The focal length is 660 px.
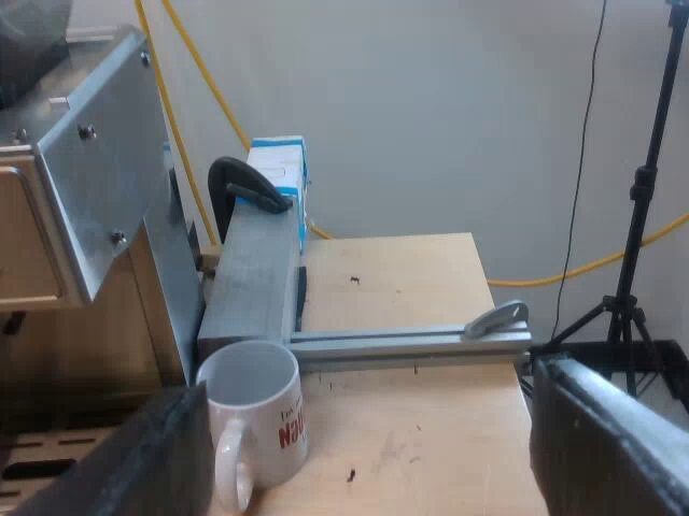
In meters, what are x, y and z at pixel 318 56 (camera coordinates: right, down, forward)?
(-0.068, -0.401, 1.236)

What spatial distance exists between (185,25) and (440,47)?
469 mm

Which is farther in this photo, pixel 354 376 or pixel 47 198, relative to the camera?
pixel 354 376

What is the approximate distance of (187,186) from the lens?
134.1 cm

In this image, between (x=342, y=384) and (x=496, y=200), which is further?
(x=496, y=200)

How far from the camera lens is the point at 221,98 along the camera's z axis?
1271 millimetres

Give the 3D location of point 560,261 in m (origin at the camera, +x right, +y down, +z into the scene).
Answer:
(0.464, -0.020, 1.486)

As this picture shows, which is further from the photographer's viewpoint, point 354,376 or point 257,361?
point 354,376

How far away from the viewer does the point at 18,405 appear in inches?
22.09

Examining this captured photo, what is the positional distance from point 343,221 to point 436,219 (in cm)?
20.3

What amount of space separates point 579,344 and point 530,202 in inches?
16.66

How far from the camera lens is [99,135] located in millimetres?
411

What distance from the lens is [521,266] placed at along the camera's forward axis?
1.496 meters

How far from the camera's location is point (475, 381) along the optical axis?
25.04 inches

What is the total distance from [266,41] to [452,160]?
17.15 inches

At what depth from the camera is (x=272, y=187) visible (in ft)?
2.618

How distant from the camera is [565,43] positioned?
4.002ft
